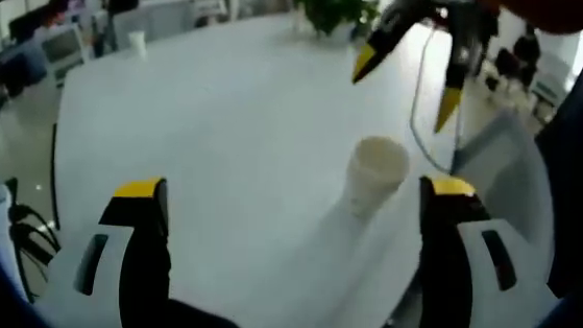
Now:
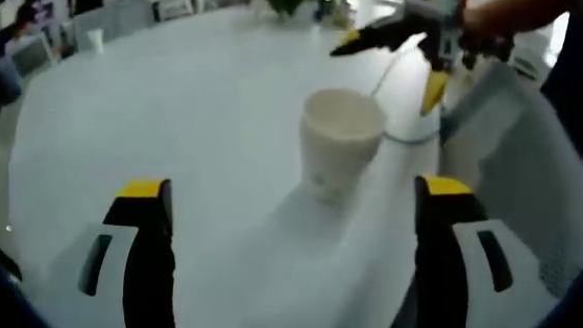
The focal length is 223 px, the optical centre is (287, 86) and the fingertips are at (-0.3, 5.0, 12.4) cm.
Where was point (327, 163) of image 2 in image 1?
[360, 188]
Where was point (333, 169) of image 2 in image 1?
[365, 193]
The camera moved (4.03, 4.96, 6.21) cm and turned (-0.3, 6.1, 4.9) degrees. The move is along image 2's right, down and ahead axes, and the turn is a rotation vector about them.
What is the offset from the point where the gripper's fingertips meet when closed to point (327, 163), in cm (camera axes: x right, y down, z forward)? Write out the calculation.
Match in image 1: (360, 188)
Lens distortion: too large to triangulate
Depth: about 16.6 cm
Right of the camera: about 3.1 cm
Down from the camera: about 6.0 cm
Offset = (right, down, depth) - fingertips = (3.1, 6.0, 16.6) - (-0.3, 5.0, 12.4) = (3.4, 1.0, 4.2) cm
Between the fingers? no
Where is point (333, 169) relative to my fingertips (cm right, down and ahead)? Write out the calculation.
Match in image 1: (365, 193)
Lens distortion: too large to triangulate
Depth: about 16.9 cm
Right of the camera: about 3.7 cm
Down from the camera: about 6.8 cm
Offset = (right, down, depth) - fingertips = (3.7, 6.8, 16.9) - (-0.3, 5.0, 12.4) = (4.0, 1.8, 4.5) cm
Between the fingers? no
